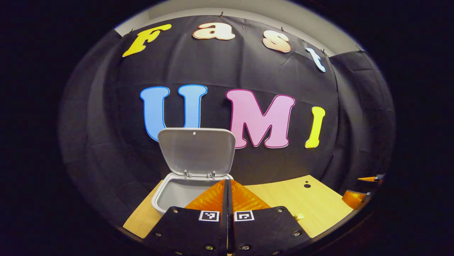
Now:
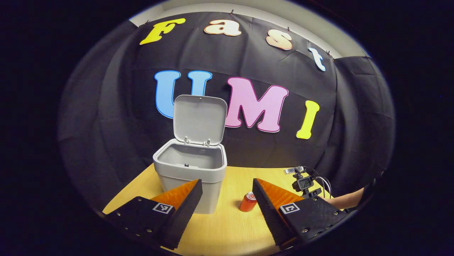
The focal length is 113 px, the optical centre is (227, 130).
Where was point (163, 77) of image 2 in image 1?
[150, 96]
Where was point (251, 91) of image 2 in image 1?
[254, 104]
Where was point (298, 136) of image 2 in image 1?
[306, 146]
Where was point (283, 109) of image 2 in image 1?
[291, 121]
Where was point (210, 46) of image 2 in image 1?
[202, 54]
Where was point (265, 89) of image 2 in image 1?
[270, 100]
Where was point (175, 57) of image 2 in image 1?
[162, 70]
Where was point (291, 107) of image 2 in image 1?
[297, 116]
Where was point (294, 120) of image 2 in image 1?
[302, 131]
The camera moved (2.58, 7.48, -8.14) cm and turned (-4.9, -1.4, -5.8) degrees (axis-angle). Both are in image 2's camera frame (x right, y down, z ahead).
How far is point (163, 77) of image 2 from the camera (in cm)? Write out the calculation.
Same point in image 1: (150, 96)
Lens distortion: too large to triangulate
Depth: about 49.9 cm
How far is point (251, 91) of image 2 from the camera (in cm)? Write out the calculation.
Same point in image 1: (254, 104)
Lens distortion: too large to triangulate
Depth: about 57.7 cm
